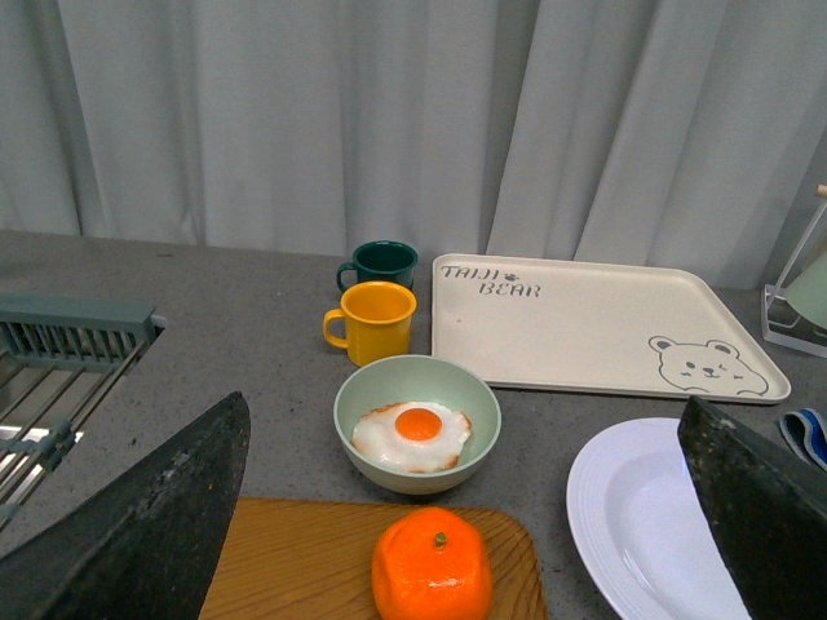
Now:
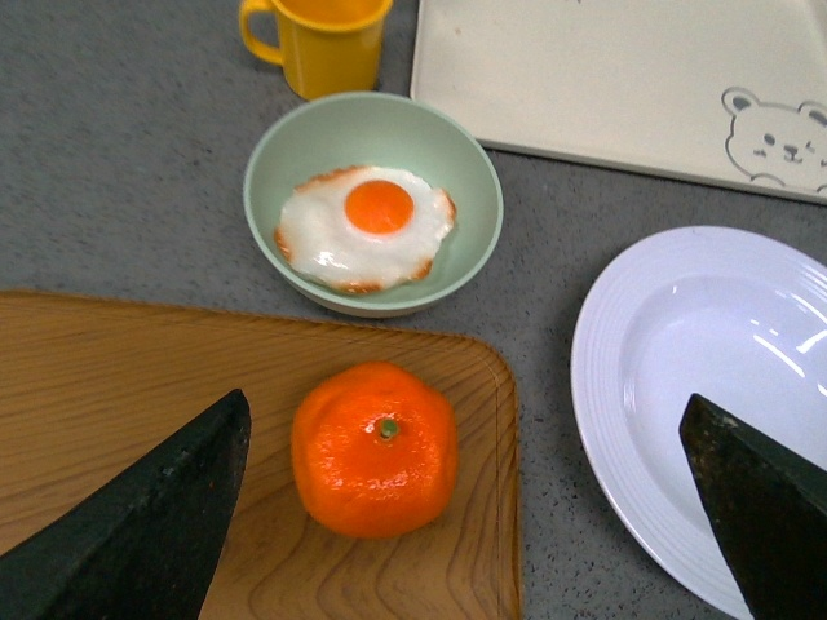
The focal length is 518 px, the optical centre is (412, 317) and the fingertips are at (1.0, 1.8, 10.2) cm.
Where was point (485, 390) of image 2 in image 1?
[509, 544]
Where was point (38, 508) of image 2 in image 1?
out of view
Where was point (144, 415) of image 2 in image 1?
[261, 571]
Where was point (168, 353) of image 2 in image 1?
[278, 528]
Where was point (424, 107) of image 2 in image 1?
[443, 360]
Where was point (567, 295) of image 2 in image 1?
[562, 478]
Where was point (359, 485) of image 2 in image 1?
[422, 582]
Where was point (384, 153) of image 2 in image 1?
[418, 392]
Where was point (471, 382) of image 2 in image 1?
[497, 539]
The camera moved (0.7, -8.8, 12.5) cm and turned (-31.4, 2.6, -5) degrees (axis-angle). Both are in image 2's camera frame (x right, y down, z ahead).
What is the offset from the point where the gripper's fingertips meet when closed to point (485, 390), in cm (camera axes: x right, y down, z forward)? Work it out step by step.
Match in image 1: (509, 544)
Lens distortion: small
Without the rotation = (509, 544) rotated by (31.4, -2.6, 5) degrees = (471, 252)
Shift in y = 252 - 390 = -138 px
Pixels from centre = 252 - 317 = -65 px
Depth = (focal length × move down - pixels from centre × move ahead) / shift = (518 × (-8.8) - (-65) × 12.5) / (-138) = (-4558.4 - (-812.5)) / (-138) = -3745.9 / (-138) = 27.1 cm
Right of the camera = (x - centre x) × depth / focal length = (485 - 412) × 27.1 / 518 = 3.8 cm
Down from the camera = (y - centre y) × depth / focal length = (390 - 317) × 27.1 / 518 = 3.8 cm
Offset = (right, down, depth) - fingertips = (3.8, 3.8, 27.1) - (1.0, 1.8, 10.2) = (2.8, 2.0, 16.9) cm
Between the fingers? no
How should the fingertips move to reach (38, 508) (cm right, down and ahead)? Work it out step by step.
Match in image 1: out of view, so can't triangulate
Estimated depth ≈ 22.5 cm
Right of the camera ≈ -16.5 cm
Down from the camera ≈ 8.4 cm
Offset = (right, down, depth) - fingertips = (-16.5, 8.4, 22.5) - (1.0, 1.8, 10.2) = (-17.5, 6.6, 12.3) cm
Between the fingers? no
